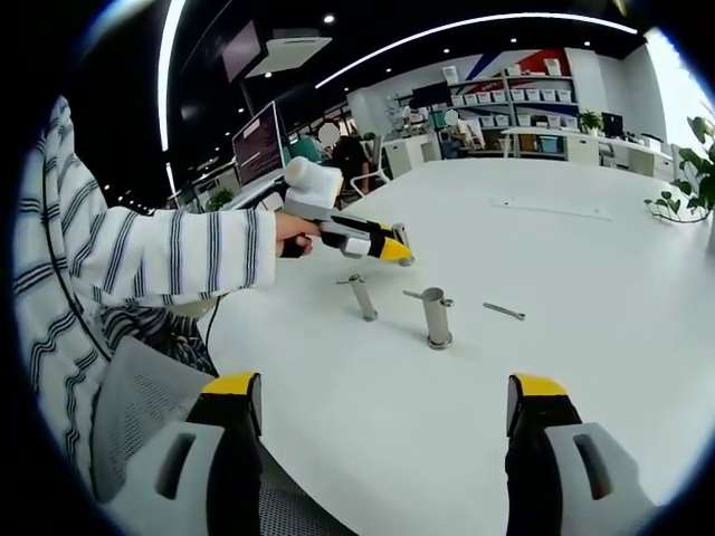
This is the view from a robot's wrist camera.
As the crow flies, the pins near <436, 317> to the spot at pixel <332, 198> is 0.185 m.
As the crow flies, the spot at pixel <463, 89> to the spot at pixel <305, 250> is 5.537 m.
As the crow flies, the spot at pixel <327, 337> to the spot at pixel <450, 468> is 0.207 m.
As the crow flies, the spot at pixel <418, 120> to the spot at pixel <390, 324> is 4.650 m.
